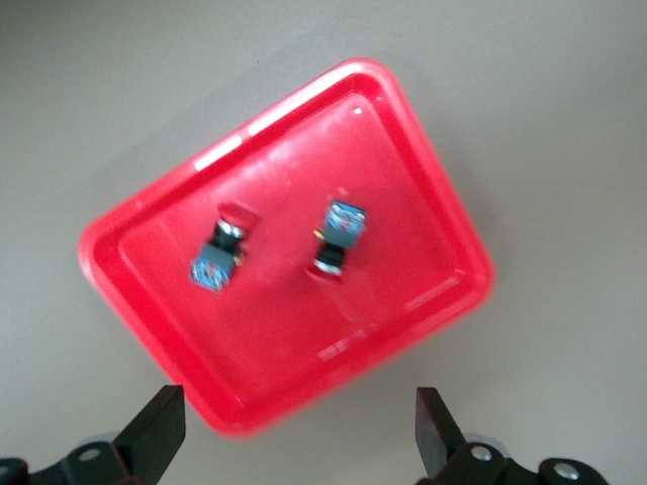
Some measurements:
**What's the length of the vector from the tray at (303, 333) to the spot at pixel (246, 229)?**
0.129m

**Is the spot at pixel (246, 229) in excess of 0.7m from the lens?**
no

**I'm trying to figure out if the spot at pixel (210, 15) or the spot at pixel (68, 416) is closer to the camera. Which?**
the spot at pixel (210, 15)

